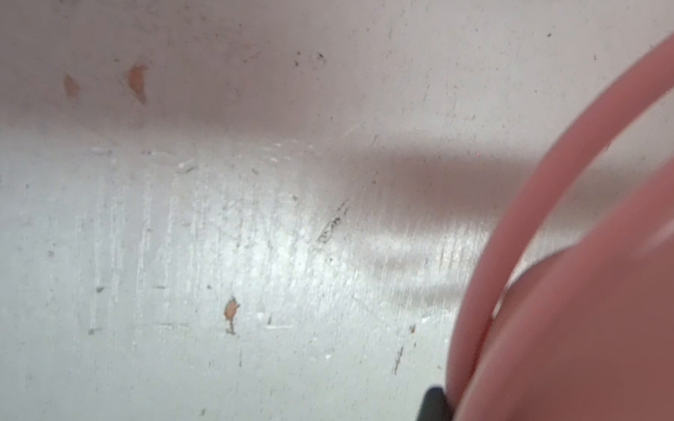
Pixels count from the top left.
Of the point at (x=447, y=228) and the point at (x=406, y=7), the one sitting further away is the point at (x=447, y=228).
Of the point at (x=119, y=301) and the point at (x=243, y=40), the one sitting further away is the point at (x=119, y=301).
Of the point at (x=361, y=95) and the point at (x=227, y=408), the one sitting further away is the point at (x=227, y=408).
The estimated depth of the point at (x=113, y=37) from the camera is 12.1 centimetres.
Going straight from the point at (x=361, y=95) to the point at (x=406, y=7) covers 2.5 centimetres.
